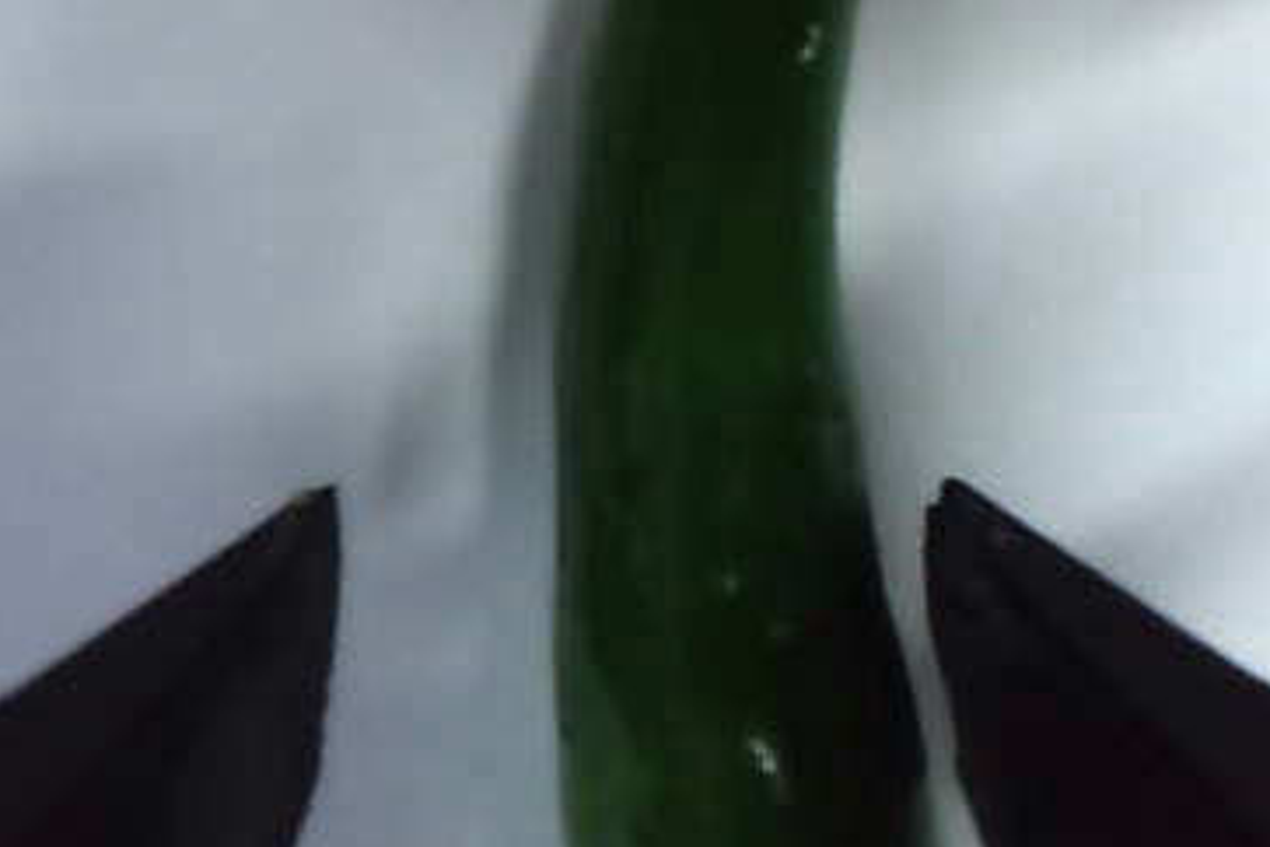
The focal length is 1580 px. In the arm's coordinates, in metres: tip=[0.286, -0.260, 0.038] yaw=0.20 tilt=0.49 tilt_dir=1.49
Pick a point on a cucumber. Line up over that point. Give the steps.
Cucumber: pixel (715, 393)
Spot straight below the gripper: (634, 540)
Offset right in the picture: about 0.005 m
Offset up in the picture: about 0.012 m
Picture right, in the arm's axes = (cos(yaw), sin(yaw)) = (cos(0.20), sin(0.20)) = (0.980, 0.199)
Picture up, in the arm's axes = (-sin(yaw), cos(yaw)) = (-0.199, 0.980)
Move = offset right * picture right + offset up * picture up = 0.005 * (0.980, 0.199) + 0.012 * (-0.199, 0.980) = (0.003, 0.013) m
New position = tip + move = (0.286, -0.260) + (0.003, 0.013) = (0.289, -0.247) m
Distance to move = sqrt(0.003^2 + 0.013^2) = 0.013 m
Already lined up (within 0.02 m)? 0.013 < 0.02, so yes
